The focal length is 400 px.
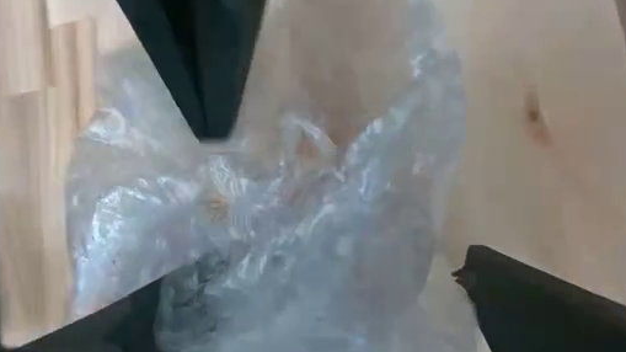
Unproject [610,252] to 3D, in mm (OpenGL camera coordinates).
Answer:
(146, -38, -194)

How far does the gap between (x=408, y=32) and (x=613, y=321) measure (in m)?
0.186

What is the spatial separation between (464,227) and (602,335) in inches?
5.68

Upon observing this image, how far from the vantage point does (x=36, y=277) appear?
0.223m

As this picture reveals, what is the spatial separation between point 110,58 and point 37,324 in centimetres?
15.9

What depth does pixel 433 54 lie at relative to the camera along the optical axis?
0.216 m

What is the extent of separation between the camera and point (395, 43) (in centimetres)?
22.0

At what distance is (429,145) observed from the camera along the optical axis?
0.680ft

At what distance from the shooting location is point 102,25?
24.0 centimetres

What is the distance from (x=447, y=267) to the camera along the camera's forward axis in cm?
20.1

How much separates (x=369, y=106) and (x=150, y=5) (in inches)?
5.19

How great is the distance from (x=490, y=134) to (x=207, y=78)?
15.4 cm

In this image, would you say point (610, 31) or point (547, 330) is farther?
point (610, 31)

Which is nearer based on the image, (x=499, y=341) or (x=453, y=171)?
(x=499, y=341)

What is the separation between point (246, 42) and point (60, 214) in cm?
18.3

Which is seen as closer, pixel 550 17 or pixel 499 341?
pixel 499 341

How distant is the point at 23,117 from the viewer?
0.238 metres

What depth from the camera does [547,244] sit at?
0.198 meters

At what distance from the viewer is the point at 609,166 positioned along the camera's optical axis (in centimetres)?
19.9

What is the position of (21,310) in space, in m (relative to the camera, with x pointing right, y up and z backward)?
(-0.167, -0.077, -0.221)

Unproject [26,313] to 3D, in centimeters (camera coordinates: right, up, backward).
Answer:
(-16.4, -7.8, -22.1)
